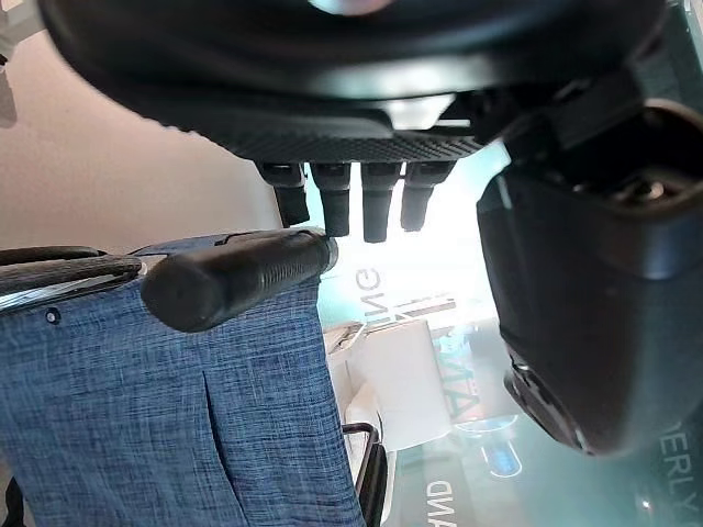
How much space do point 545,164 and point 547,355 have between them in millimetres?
41

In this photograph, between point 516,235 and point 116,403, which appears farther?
point 116,403

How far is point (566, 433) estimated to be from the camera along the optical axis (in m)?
0.079

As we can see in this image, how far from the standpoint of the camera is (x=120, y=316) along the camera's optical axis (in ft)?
0.765

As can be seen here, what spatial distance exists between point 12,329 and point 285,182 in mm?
269

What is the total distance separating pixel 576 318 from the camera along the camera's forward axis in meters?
0.061

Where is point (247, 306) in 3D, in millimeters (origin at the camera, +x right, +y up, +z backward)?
(-47, -12, -131)

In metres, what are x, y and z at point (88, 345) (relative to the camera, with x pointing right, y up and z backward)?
(-0.200, -0.050, -0.237)

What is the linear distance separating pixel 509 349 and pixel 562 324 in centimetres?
2.3

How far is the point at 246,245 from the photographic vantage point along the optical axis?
0.457 ft

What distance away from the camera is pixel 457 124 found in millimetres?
64

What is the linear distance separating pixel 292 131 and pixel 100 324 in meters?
0.253

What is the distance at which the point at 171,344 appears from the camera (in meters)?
0.234

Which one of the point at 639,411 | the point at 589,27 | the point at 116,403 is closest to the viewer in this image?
the point at 589,27

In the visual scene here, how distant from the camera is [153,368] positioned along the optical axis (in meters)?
0.235

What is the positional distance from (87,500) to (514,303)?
1.150 feet

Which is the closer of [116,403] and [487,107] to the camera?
[487,107]

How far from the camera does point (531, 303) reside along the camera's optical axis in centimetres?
6.8

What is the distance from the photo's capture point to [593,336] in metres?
0.060

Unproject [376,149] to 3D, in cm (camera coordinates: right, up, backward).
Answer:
(0.2, 2.8, -7.3)

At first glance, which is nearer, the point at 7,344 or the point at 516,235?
the point at 516,235

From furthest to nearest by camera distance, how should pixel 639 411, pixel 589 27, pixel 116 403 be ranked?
1. pixel 116 403
2. pixel 639 411
3. pixel 589 27

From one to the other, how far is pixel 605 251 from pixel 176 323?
0.424 feet
